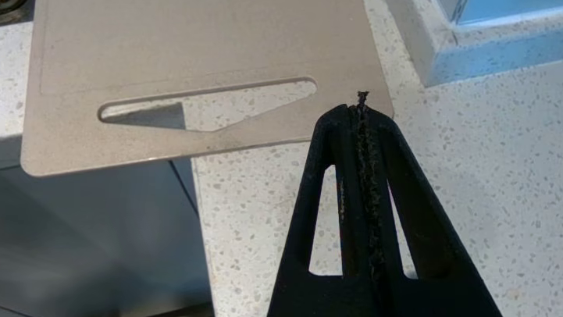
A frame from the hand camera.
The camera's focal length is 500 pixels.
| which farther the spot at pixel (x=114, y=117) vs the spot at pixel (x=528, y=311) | The spot at pixel (x=114, y=117) |
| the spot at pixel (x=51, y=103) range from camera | 13.1 inches |
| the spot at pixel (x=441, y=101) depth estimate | 12.4 inches |
